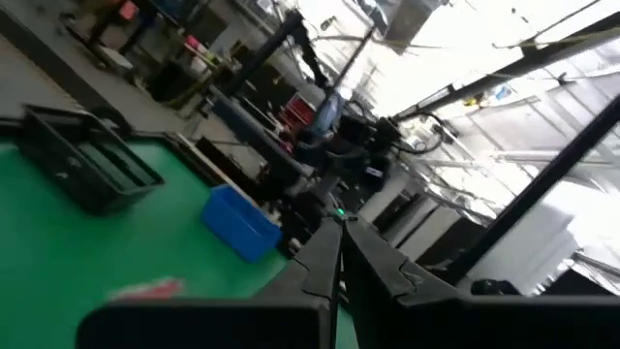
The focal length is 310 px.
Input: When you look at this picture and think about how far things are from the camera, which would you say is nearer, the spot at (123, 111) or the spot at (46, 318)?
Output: The spot at (46, 318) is closer.
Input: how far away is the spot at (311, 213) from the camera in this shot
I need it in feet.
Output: Looks like 2.4 feet.
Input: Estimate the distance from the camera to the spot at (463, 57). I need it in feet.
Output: Around 10.6 feet.
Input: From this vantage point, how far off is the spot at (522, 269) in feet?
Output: It's about 9.8 feet away.
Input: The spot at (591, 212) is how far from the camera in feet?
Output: I'd say 9.8 feet.
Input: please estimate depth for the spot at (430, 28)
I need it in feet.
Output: I'd say 11.0 feet.
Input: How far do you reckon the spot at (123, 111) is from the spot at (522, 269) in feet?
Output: Straight line: 13.9 feet.
